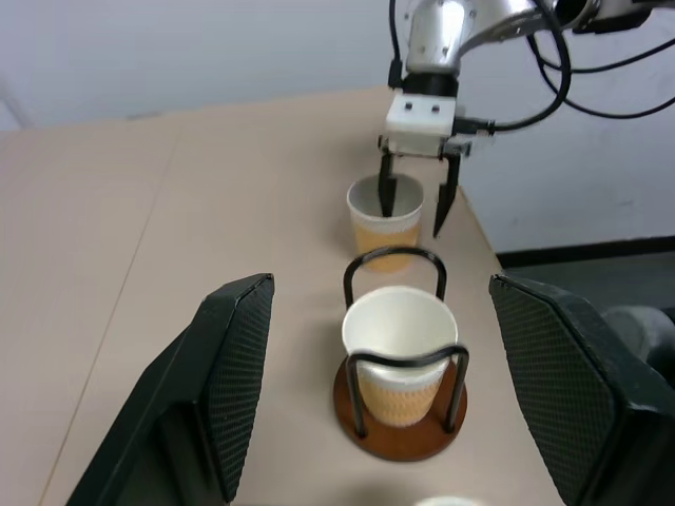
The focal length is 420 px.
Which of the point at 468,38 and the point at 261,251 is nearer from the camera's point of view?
the point at 468,38

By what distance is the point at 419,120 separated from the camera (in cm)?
30.1

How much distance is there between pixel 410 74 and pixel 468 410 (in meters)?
0.269

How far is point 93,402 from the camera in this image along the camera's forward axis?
0.356 metres

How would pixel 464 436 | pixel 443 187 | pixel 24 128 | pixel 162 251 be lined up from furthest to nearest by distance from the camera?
pixel 24 128, pixel 162 251, pixel 443 187, pixel 464 436

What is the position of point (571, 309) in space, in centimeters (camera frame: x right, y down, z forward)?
(4.1, 1.0, 7.4)

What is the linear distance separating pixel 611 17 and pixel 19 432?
582 millimetres

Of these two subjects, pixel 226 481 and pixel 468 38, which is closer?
pixel 226 481

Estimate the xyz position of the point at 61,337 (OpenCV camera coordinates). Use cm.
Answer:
(-27.7, 8.2, 40.6)

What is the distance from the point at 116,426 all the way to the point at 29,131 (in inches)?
36.61

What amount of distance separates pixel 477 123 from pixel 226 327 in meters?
0.289

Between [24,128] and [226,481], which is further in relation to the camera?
[24,128]

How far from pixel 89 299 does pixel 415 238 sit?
347mm

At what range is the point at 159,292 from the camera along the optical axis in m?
0.436

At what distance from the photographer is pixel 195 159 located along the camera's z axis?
2.008 feet

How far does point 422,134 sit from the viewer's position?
30.3cm

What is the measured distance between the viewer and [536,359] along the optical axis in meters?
0.081

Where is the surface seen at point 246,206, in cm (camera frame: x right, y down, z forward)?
(-11.8, -6.2, 52.1)

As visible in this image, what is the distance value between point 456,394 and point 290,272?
0.725ft

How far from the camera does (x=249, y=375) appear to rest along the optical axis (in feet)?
0.264

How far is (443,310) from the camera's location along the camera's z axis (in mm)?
282

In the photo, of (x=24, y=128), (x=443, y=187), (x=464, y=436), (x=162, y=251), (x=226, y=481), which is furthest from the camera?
(x=24, y=128)

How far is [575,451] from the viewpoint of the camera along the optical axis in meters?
0.068
